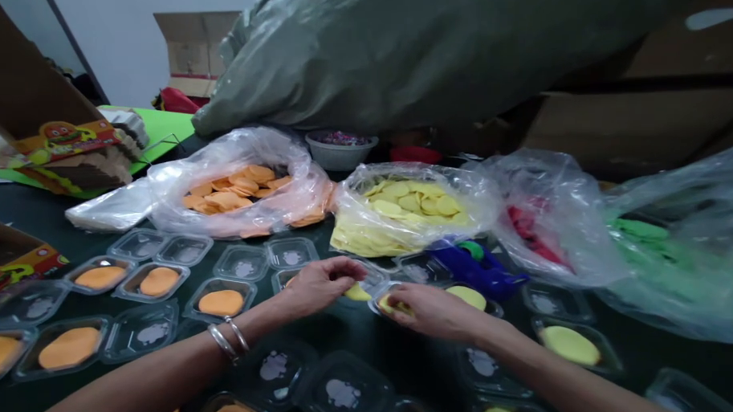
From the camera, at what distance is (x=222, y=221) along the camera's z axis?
18.22 inches

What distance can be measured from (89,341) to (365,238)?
457mm

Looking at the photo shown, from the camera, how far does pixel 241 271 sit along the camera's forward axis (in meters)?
0.401

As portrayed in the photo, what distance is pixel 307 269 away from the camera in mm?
289

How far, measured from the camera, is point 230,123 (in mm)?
770

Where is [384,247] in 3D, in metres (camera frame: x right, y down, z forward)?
(0.033, 0.104, 0.499)

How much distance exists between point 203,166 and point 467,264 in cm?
56.4

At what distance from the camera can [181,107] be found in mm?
1748

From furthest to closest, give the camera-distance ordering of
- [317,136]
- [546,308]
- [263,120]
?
[317,136], [263,120], [546,308]

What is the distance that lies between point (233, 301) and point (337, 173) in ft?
2.310

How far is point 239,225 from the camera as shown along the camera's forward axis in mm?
472

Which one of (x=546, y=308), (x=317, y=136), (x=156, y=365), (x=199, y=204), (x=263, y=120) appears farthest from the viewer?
(x=317, y=136)

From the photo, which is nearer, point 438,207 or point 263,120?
point 438,207

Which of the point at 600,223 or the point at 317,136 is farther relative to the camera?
the point at 317,136

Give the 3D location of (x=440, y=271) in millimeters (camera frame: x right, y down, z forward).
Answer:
(129, 155, 483)

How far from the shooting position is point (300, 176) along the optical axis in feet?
1.874

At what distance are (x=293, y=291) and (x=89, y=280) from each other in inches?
14.21

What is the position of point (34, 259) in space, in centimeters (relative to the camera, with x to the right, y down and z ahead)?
(-52.6, 10.5, 28.8)

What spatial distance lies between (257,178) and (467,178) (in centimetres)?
51.0

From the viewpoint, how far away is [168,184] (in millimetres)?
443

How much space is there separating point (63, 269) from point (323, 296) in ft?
1.616

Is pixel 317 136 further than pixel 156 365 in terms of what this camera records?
Yes

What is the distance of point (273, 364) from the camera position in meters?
0.268
